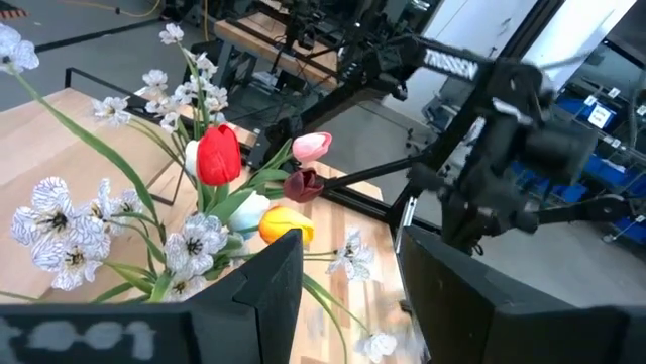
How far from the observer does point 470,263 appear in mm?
78

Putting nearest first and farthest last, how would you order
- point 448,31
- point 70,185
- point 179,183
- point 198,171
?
1. point 198,171
2. point 70,185
3. point 179,183
4. point 448,31

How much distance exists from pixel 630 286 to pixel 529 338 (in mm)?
5889

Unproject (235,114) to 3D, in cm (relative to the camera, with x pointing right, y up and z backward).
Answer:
(-67.9, 53.4, -248.3)

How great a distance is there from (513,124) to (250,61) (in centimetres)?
302.4

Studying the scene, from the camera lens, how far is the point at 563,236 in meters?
4.71

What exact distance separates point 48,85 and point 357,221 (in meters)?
2.29

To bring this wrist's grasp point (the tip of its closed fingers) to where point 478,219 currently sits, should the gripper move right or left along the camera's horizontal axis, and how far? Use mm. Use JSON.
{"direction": "right", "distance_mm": 198}

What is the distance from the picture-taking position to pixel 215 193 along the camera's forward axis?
270mm

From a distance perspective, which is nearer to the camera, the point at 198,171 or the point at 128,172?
the point at 128,172

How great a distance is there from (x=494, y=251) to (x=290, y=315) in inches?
144.75

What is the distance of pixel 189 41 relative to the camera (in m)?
3.59

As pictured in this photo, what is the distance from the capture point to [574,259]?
4.14 meters

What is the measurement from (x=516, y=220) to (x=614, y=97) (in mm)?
5625

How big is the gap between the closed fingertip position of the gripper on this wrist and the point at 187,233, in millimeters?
159

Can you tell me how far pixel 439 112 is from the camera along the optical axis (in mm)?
4643

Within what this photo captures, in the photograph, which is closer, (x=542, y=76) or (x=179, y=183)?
(x=542, y=76)

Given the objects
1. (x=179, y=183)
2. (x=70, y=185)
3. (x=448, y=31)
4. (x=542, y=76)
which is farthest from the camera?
(x=448, y=31)

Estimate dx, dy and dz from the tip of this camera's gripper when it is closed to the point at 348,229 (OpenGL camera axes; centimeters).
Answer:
(4.9, -9.1, -71.4)

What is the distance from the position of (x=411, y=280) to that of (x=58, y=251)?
0.14 meters

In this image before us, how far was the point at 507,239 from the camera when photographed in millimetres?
3664

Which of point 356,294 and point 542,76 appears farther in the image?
point 356,294

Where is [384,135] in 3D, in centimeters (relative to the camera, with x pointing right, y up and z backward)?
(81.4, 67.9, -452.6)

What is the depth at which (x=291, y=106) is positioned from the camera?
3.01m

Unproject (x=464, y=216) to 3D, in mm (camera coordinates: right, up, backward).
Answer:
(194, -44, -453)

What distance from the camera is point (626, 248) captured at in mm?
5464

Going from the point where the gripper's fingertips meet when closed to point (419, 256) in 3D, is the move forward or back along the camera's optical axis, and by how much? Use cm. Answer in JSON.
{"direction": "back", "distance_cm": 2.1}
